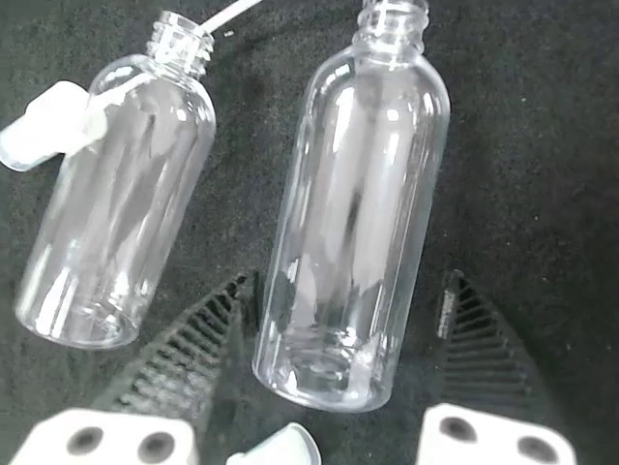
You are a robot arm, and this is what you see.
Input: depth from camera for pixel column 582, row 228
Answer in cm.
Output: About 13.0 cm.
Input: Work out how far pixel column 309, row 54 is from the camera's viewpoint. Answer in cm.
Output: About 15.4 cm.
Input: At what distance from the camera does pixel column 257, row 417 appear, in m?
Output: About 0.160 m.
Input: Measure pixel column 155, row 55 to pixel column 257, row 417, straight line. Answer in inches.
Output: About 5.1 in.
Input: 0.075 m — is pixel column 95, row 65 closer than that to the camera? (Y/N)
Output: N.
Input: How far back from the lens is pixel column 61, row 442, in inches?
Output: About 3.0 in.
